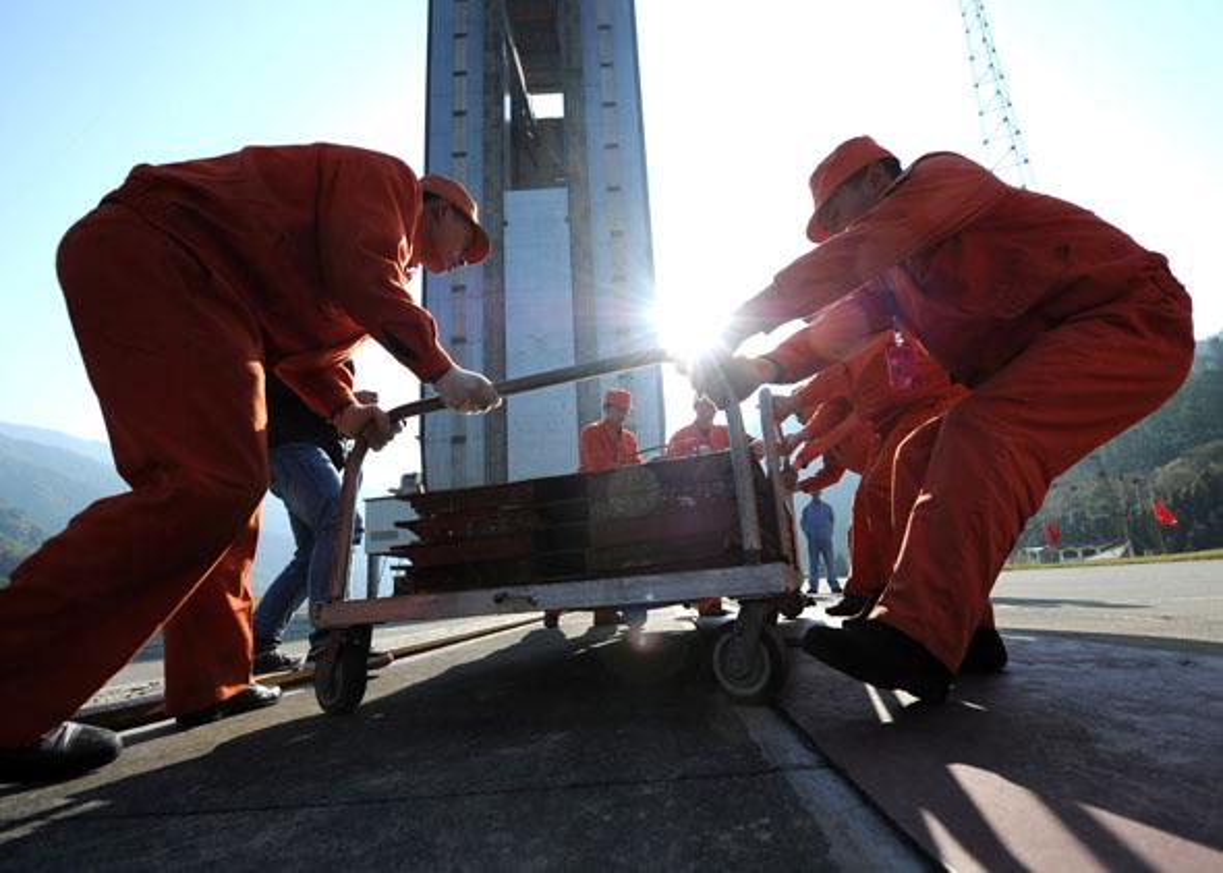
Input: 0.7 ft wide hole, the black shoe near column 879, row 658 pass or not
Yes or no?
Output: yes
Input: How do the red cap near column 840, row 177 and the black shoe near column 879, row 658 compare, which is closer to the camera?
Output: In the comparison between the red cap near column 840, row 177 and the black shoe near column 879, row 658, the closer to the camera is the black shoe.
